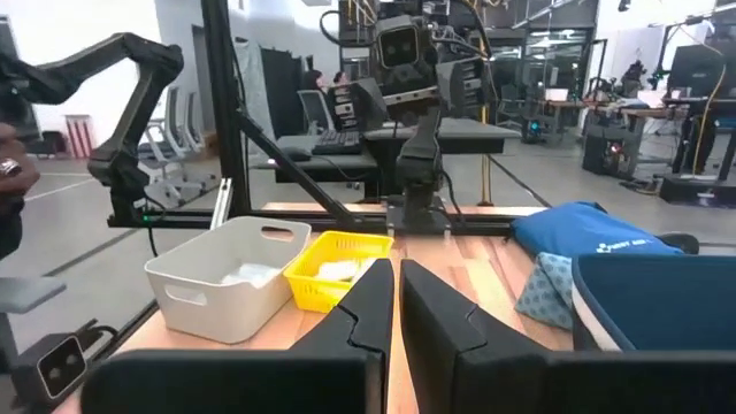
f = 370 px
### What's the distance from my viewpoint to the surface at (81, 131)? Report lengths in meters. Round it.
From where the picture was taken, the surface at (81, 131) is about 4.5 m away.

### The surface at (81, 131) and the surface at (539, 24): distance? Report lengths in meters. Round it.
The real-world distance between the surface at (81, 131) and the surface at (539, 24) is approximately 5.8 m.

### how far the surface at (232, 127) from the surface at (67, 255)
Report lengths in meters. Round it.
The distance from the surface at (232, 127) to the surface at (67, 255) is 2.5 m.

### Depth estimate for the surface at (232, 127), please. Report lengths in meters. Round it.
The distance between the camera and the surface at (232, 127) comes out to 0.7 m.

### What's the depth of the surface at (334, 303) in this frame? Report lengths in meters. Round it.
From the lens, the surface at (334, 303) is about 0.5 m away.

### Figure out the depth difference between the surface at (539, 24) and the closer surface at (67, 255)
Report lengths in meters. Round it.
Depth-wise, the surface at (539, 24) exceeds the surface at (67, 255) by 2.2 m.

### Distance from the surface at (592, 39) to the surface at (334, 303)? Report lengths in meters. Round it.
From the surface at (334, 303) to the surface at (592, 39) it is 5.5 m.

